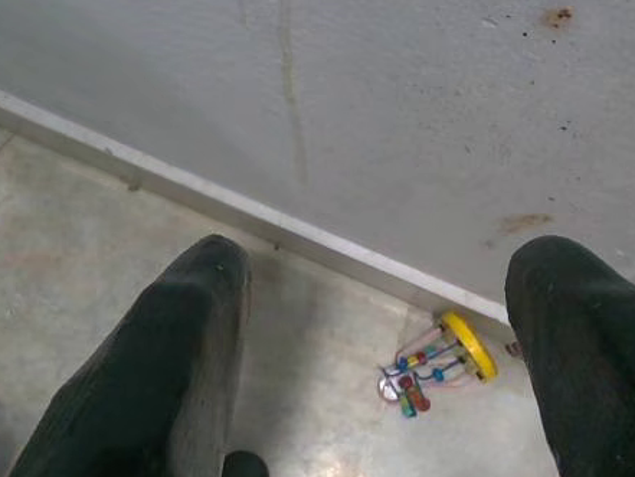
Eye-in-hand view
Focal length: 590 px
What depth would a depth sensor at the camera report for point (x=491, y=418)? (in cm) Return JSON.
Answer: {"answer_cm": 67.3}
ok so point (x=373, y=77) and the floor at (x=39, y=221), which one is further away from the camera in this shot
Return JSON.
Answer: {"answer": "floor at (x=39, y=221)"}
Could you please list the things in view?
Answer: In view are a toy with colourful beads on wires, a pale floor, a light grey wall with a skirting along its base, and two dark gripper fingers.
For this image, determine the depth of point (x=365, y=54). (in cm) Return JSON.
Answer: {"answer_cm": 33.4}
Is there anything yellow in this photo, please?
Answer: Yes, there is something yellow in the photo.
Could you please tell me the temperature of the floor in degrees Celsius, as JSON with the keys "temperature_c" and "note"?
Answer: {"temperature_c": null, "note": "Sorry, I can't tell the temperature of the floor from a photo."}
